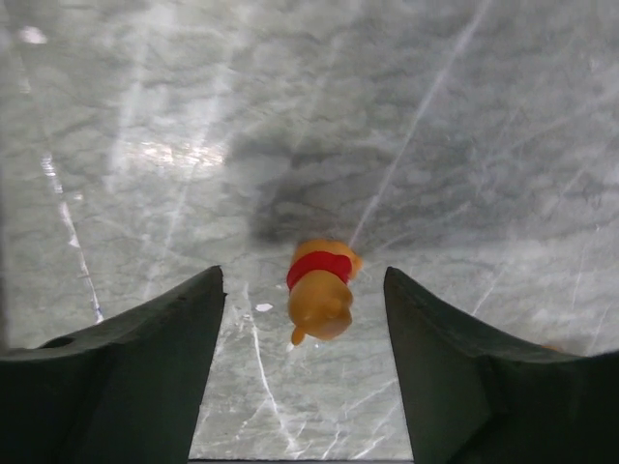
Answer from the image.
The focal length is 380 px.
(1) Find the depth of the spot at (450, 344).
Solution: Approx. 0.077 metres.
(2) Please report the distance between the lens and the spot at (73, 189).
Solution: Approx. 0.160 metres.
(3) What depth would a depth sensor at the camera report for the spot at (125, 404)?
Solution: Approx. 0.075 metres.
(4) In this picture, how far from the camera is the spot at (39, 257)?
Solution: Approx. 0.176 metres.
(5) The spot at (145, 272) or the spot at (387, 366), farther from camera?
Solution: The spot at (387, 366).
(6) Work out how far the spot at (125, 404) is from the spot at (387, 366).
Solution: Approx. 0.166 metres.
(7) Taking 0.4 metres as the threshold, is the spot at (136, 152) beyond it from the camera? Answer yes or no.
Solution: No.
